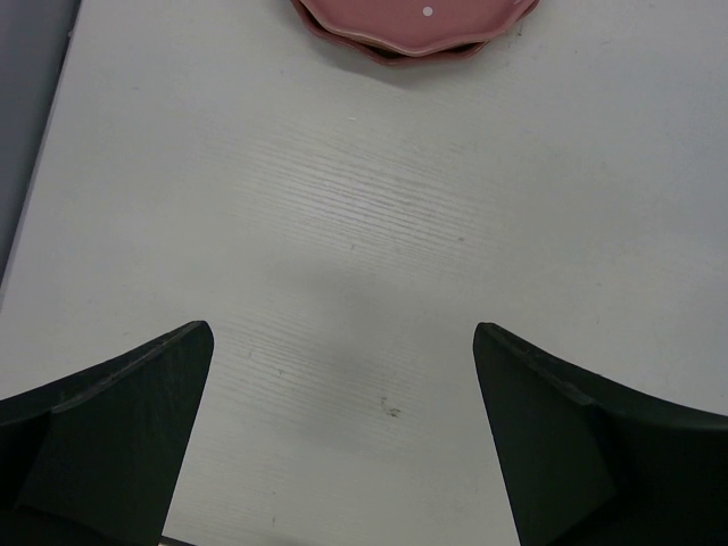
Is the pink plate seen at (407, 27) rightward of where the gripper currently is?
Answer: yes
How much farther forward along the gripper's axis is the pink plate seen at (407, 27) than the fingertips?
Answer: Still 8 inches.
